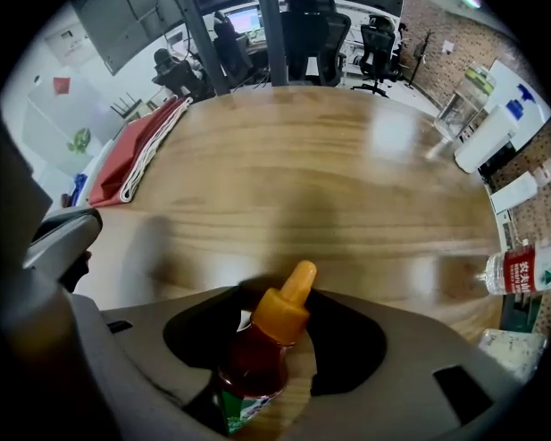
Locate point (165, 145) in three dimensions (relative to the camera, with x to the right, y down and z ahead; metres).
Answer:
(-0.244, -0.168, 0.228)

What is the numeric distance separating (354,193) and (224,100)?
353 millimetres

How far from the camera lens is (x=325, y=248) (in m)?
0.132

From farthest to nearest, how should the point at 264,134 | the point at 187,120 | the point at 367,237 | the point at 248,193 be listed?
the point at 187,120, the point at 264,134, the point at 248,193, the point at 367,237

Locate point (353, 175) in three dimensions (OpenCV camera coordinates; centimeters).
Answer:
(9.8, -5.7, 15.3)

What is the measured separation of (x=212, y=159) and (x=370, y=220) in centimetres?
23.2

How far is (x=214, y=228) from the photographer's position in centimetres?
15.2

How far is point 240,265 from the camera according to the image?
136 millimetres

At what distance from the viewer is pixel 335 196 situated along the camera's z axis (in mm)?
147

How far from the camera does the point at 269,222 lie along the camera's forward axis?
0.481 ft

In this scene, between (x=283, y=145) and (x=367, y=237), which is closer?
(x=367, y=237)

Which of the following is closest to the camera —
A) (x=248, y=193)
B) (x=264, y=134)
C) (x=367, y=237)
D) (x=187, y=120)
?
(x=367, y=237)

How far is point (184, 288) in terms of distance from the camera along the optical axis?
138 millimetres

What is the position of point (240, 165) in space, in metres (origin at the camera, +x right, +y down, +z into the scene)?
(-0.048, -0.076, 0.175)

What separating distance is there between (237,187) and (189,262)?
0.111m

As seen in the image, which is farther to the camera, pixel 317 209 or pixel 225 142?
pixel 225 142

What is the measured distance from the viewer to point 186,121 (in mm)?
245

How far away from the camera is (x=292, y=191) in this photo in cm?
15.5

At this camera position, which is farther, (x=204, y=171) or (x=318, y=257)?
(x=204, y=171)

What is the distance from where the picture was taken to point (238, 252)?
0.141 metres

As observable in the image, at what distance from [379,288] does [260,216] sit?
0.153 metres

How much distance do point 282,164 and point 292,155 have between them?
0.79 inches

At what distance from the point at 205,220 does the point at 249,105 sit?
0.811 feet
